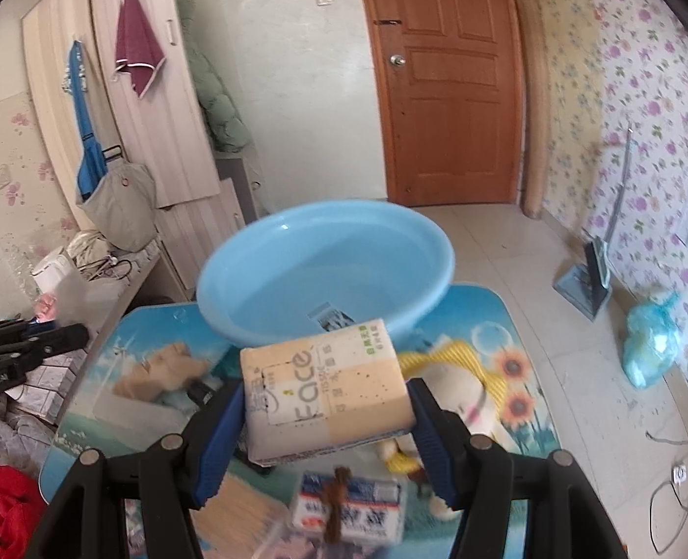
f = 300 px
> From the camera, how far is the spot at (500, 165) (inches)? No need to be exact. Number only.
63
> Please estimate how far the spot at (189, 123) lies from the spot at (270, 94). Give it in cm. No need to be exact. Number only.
74
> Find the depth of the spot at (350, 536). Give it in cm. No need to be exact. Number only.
14
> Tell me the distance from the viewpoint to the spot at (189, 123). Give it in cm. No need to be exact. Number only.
75
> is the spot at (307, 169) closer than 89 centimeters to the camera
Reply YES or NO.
NO
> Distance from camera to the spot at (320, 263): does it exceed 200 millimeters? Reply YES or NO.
YES
